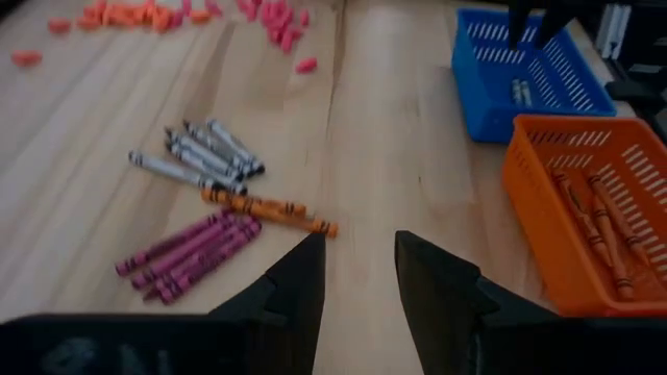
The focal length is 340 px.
(1) If the orange basket at (610, 146) were shoved to the left across the picture, would it head toward the middle or the edge?
Solution: the middle
(2) Is the magenta crayon at (158, 249) inside a full-height crop that spans from the image's left edge to the gripper?
Solution: yes
(3) Would the grey-white crayon at (221, 133) appear on the right or left if this photo were shown mirrored?
Solution: right
(4) In an image editor, if I drag the grey-white crayon at (221, 133) horizontally until it overlaps the gripper, which direction, left or right, do I drag?
Solution: right
(5) When handing tools across in bottom-to-top image order, which of the grey-white crayon at (221, 133) or the magenta crayon at (158, 249) passes over last?
Solution: the grey-white crayon
